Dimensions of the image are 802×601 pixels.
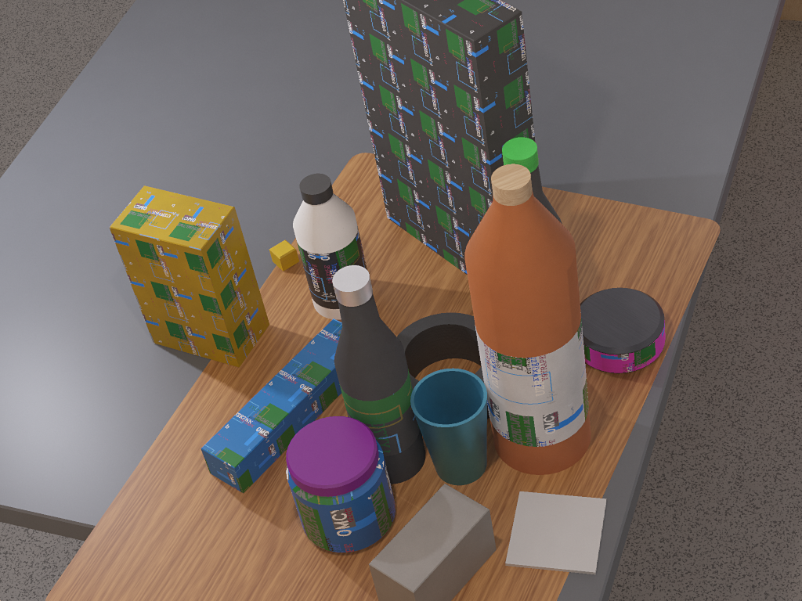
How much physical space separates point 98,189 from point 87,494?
43.6cm

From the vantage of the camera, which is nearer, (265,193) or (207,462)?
(207,462)

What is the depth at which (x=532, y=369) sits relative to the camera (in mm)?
1231

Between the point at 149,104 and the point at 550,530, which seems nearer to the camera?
the point at 550,530

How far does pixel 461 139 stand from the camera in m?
1.368

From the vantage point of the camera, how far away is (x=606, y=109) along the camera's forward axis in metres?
1.670

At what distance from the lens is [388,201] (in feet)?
5.145

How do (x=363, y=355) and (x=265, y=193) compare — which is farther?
(x=265, y=193)

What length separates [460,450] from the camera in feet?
4.235

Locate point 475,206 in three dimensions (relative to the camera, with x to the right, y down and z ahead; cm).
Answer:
(7.0, -8.8, 142.0)

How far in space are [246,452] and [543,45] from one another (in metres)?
0.678

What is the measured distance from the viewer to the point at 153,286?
143.9 centimetres

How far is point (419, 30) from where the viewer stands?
4.325ft

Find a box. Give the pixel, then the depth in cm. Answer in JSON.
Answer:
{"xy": [435, 550], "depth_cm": 121.8}

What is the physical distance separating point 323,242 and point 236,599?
1.138ft

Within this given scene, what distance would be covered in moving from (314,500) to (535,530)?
19.2 cm

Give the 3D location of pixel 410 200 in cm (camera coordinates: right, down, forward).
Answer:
(0.9, -10.1, 152.7)

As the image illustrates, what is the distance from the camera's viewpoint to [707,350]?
224.2 centimetres
